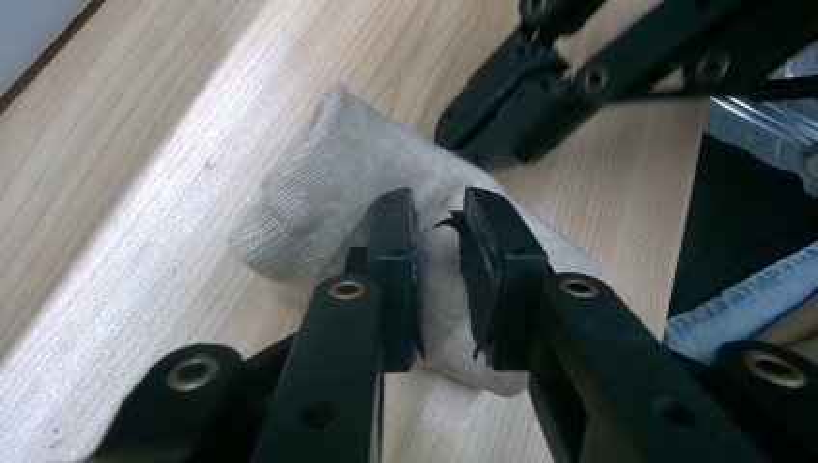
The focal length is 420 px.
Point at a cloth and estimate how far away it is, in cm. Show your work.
Location: (732, 317)
Edges: (736, 284), (761, 331)
Apparent size = √((761 − 736)² + (331 − 284)²) = 53 px
Physical size ≈ 2.7 cm
Depth = focal length × physical size ÷ apparent size = 420 × 2.7 ÷ 53 = 21.4 cm
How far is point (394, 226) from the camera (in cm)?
7.6
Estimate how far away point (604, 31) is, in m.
0.173
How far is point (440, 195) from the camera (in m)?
0.094
